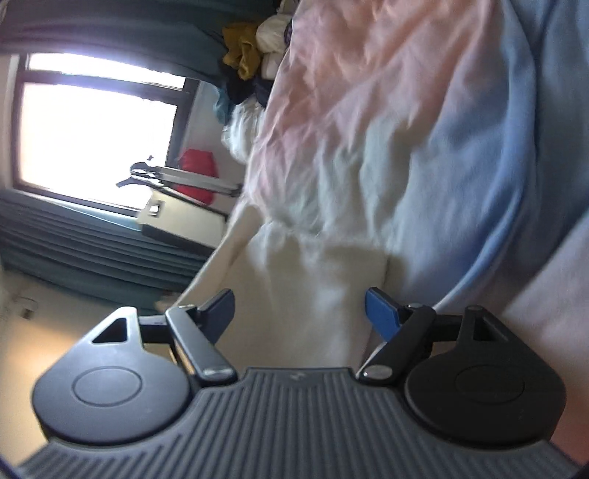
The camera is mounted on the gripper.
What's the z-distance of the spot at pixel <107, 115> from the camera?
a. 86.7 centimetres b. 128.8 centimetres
b. 128.8 centimetres
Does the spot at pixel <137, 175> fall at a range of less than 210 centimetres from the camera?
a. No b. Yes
b. Yes
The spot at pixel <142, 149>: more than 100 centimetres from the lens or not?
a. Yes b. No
a. Yes
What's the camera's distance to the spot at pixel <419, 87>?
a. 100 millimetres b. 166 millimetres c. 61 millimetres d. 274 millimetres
b. 166 millimetres
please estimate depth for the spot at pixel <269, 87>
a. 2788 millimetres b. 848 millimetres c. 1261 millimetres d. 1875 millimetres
b. 848 millimetres
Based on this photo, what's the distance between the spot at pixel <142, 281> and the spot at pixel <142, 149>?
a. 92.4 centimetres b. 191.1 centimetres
a. 92.4 centimetres
